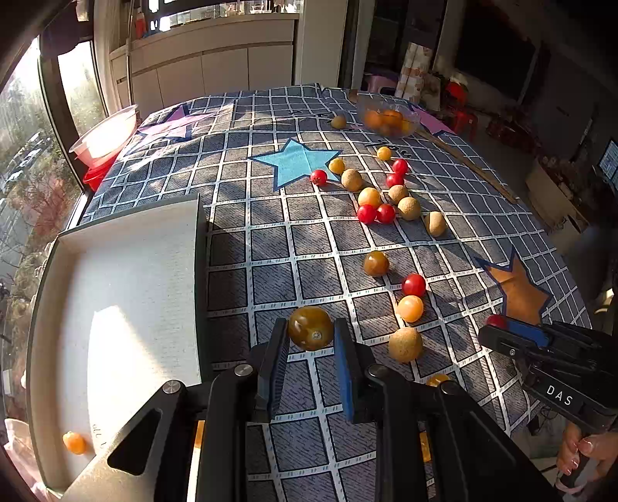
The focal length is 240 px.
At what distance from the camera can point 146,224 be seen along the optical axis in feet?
0.665

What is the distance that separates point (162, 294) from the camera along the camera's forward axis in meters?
0.175

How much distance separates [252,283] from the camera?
0.194 meters

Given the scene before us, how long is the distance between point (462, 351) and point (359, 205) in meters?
0.185

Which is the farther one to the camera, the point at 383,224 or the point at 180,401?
the point at 383,224

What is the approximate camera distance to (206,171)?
281mm

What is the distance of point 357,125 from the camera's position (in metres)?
0.397

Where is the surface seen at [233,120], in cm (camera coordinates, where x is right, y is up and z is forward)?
(-15.0, 27.7, 38.2)

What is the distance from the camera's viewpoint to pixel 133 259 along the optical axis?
19.1 cm

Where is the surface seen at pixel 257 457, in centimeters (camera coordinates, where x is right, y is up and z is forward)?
(-3.7, -13.0, 11.8)

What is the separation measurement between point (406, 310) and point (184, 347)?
17.5 cm

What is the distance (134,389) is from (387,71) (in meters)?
2.014

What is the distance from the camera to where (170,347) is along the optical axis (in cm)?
15.2

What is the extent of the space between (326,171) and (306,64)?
136.6 centimetres

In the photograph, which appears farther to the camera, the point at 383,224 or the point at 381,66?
the point at 381,66

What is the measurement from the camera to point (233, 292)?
18.9cm

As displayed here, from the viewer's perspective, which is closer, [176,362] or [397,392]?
[397,392]

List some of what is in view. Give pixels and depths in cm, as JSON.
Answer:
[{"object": "brownish-yellow tomato", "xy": [310, 328], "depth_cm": 11.0}]
